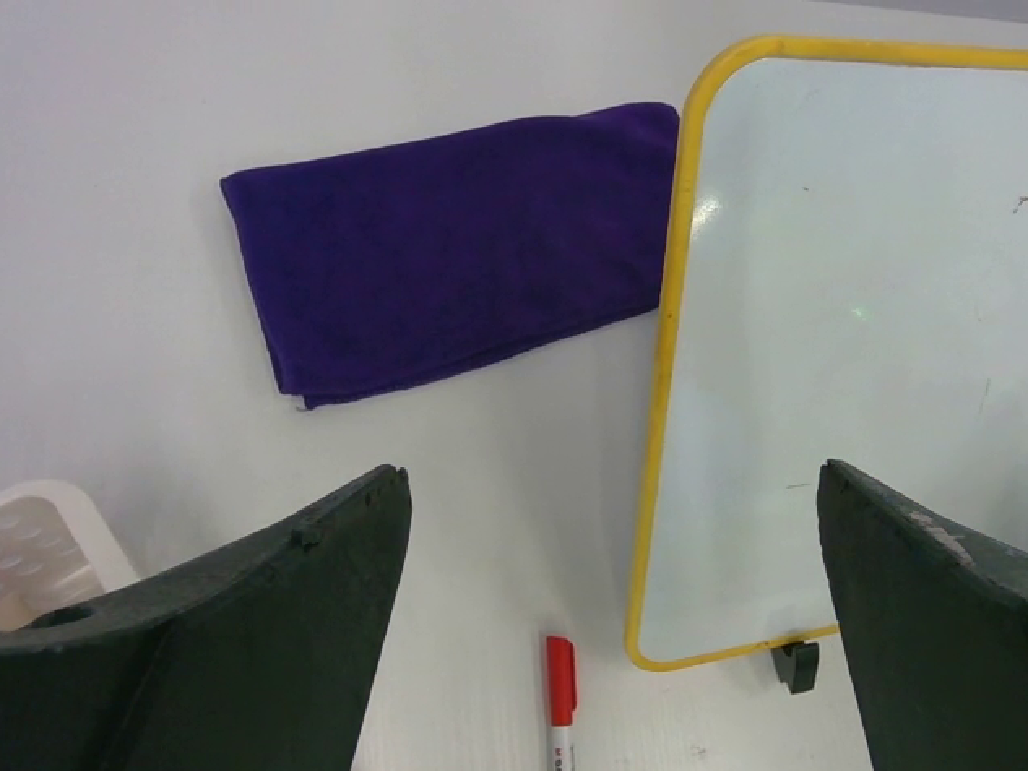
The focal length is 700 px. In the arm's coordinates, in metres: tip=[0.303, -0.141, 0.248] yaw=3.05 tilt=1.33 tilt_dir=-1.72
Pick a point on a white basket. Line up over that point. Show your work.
White basket: pixel (28, 544)
Spot straight below the gripper: (512, 621)
Offset right in the picture ≈ -0.196 m
Offset up in the picture ≈ 0.016 m
Picture right, in the arm's axes = (cos(yaw), sin(yaw)) = (cos(3.05), sin(3.05)) = (-0.996, 0.091)
Picture up, in the arm's axes = (-sin(yaw), cos(yaw)) = (-0.091, -0.996)
Move = offset right * picture right + offset up * picture up = -0.196 * (-0.996, 0.091) + 0.016 * (-0.091, -0.996) = (0.194, -0.034) m
Goal = tip + move = (0.303, -0.141) + (0.194, -0.034) = (0.497, -0.175) m
Distance to move = sqrt(0.194^2 + (-0.034)^2) = 0.197 m
Lined up before the move (within 0.02 m)? 0.197 >= 0.02, so no
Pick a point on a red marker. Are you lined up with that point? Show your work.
Red marker: pixel (559, 648)
Spot straight below the gripper: (512, 621)
Offset right in the picture ≈ 0.023 m
Offset up in the picture ≈ -0.014 m
Picture right, in the arm's axes = (cos(yaw), sin(yaw)) = (cos(3.05), sin(3.05)) = (-0.996, 0.091)
Picture up, in the arm's axes = (-sin(yaw), cos(yaw)) = (-0.091, -0.996)
Move = offset right * picture right + offset up * picture up = 0.023 * (-0.996, 0.091) + (-0.014) * (-0.091, -0.996) = (-0.022, 0.016) m
Goal = tip + move = (0.303, -0.141) + (-0.022, 0.016) = (0.281, -0.125) m
Distance to move = sqrt((-0.022)^2 + 0.016^2) = 0.027 m
Lined up (within 0.02 m)? 0.027 >= 0.02, so no
